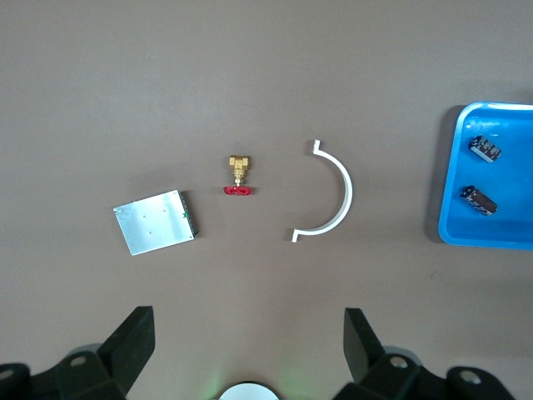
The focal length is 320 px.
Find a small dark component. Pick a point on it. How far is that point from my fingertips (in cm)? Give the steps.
Where the fingertips would meet: at (248, 325), depth ≈ 16.4 cm
Small dark component: at (480, 145), depth ≈ 57.2 cm
Forward = object depth - fingertip depth = 57.2 - 16.4 = 40.8 cm
Right of the fingertips ≈ 38.7 cm
Down from the fingertips ≈ -16.6 cm
Total distance = √(forward² + right² + down²) = √(40.8² + 38.7² + (-16.6)²) = 58.6 cm
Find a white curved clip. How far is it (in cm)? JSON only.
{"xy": [348, 191], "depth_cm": 60.1}
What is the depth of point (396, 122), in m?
0.60
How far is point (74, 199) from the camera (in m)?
0.64
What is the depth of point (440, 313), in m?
0.68
